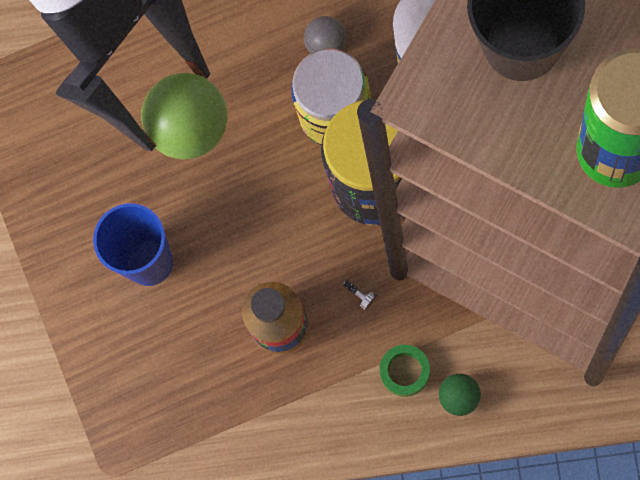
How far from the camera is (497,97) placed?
1169 mm

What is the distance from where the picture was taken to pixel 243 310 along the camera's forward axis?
1.61 metres

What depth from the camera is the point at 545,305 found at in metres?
1.53

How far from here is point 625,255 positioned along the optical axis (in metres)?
1.27

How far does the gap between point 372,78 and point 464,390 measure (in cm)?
33.1

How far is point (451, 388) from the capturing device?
1.63 m

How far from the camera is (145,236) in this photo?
170.3cm

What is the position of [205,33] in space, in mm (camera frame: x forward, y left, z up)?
(1766, 115, 208)

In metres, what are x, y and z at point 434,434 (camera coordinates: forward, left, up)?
(1.662, -0.109, -0.184)

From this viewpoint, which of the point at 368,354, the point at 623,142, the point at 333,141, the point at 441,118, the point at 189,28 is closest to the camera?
the point at 623,142

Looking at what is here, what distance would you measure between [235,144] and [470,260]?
1.013 ft

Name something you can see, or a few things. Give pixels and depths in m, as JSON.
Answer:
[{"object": "cup", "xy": [524, 33], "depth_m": 1.173}, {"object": "bolt", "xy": [361, 294], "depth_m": 1.681}]

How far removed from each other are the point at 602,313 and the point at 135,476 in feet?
1.70

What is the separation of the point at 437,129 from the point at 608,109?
170 millimetres

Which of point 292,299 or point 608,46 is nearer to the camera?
point 608,46

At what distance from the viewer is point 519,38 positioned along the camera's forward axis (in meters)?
1.17

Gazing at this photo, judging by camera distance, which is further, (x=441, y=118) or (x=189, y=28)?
(x=189, y=28)

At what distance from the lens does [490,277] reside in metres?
1.54
